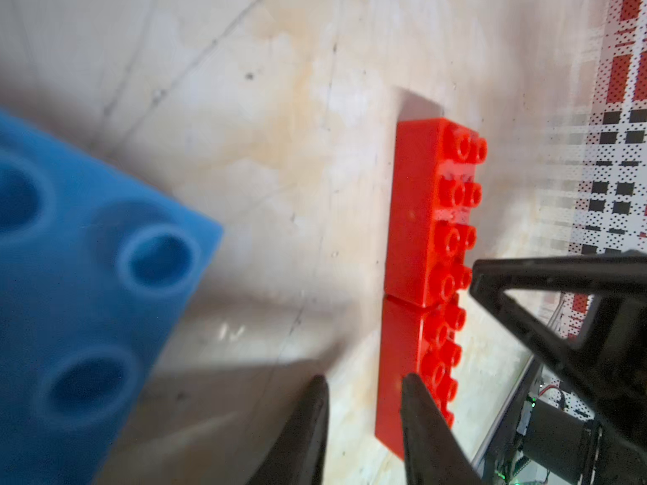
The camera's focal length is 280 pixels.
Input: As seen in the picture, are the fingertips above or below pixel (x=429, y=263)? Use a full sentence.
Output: The fingertips appear below pixel (x=429, y=263) in the picture.
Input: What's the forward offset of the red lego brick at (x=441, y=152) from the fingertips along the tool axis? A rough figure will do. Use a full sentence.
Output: Along the tool axis, the red lego brick at (x=441, y=152) sits beyond the tool tip by 33mm.
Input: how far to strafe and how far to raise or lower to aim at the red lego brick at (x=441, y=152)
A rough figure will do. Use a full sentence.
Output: Lining up the fingers on the red lego brick at (x=441, y=152) means moving them 27mm to the right and 67mm up.
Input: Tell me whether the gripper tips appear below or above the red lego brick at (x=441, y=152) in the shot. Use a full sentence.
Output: In the shot, the gripper tips are below the red lego brick at (x=441, y=152).
